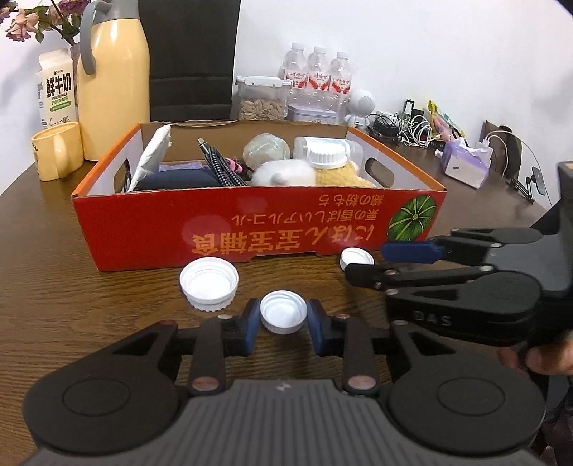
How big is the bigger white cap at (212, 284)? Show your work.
Real size ≈ 4.0 cm
Opposite edges: (179, 284), (238, 284)
Apparent size = 238 − 179 = 59 px
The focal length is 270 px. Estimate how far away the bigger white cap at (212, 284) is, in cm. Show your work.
Distance = focal length × real size ÷ apparent size = 270 × 4.0 ÷ 59 = 18.3 cm
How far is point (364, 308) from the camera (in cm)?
19.3
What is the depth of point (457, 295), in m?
0.110
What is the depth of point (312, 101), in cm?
61.0
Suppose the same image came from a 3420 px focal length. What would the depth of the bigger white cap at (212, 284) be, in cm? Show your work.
Distance = focal length × real size ÷ apparent size = 3420 × 4.0 ÷ 59 = 231.9 cm
